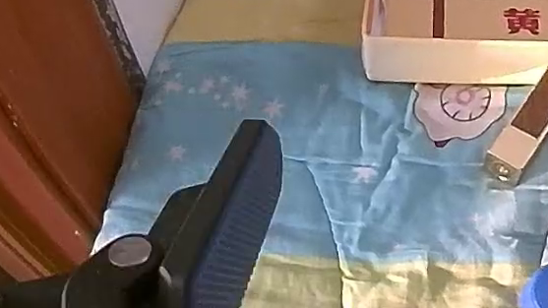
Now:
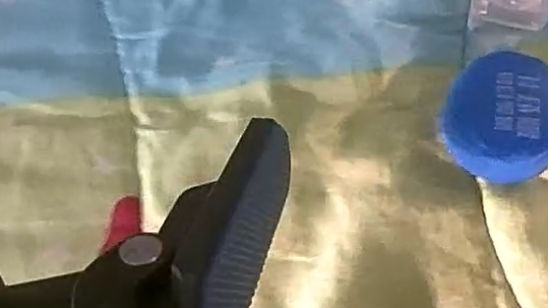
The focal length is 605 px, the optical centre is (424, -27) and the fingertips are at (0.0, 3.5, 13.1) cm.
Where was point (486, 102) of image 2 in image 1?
[547, 288]
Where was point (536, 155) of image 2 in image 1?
out of view
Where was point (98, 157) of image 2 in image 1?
[317, 292]
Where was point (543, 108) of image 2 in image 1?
out of view
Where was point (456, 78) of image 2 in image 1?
[533, 272]
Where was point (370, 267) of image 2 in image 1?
out of view
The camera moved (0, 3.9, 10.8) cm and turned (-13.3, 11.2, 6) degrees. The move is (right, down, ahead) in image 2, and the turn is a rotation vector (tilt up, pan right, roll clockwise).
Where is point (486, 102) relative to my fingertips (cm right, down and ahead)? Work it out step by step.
In image 1: (547, 288)
Lens distortion: too large to triangulate
Depth by eye ≈ 12.5 cm
Right of the camera = (x - centre x) · depth / focal length = (486 - 424) · 12.5 / 605 = 1.3 cm
Down from the camera = (y - centre y) · depth / focal length = (102 - (-27)) · 12.5 / 605 = 2.7 cm
From the fingertips = (right, down, depth) - fingertips = (1.3, 2.7, 12.5) - (0.0, 3.5, 13.1) = (1.3, -0.8, -0.6) cm
Between the fingers? yes
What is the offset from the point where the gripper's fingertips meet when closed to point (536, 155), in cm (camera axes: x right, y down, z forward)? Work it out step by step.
In image 1: out of view, so can't triangulate
Depth by eye ≈ 12.0 cm
Right of the camera ≈ 2.3 cm
Down from the camera ≈ 3.8 cm
From the fingertips = (right, down, depth) - fingertips = (2.3, 3.8, 12.0) - (0.0, 3.5, 13.1) = (2.3, 0.3, -1.1) cm
Between the fingers? maybe
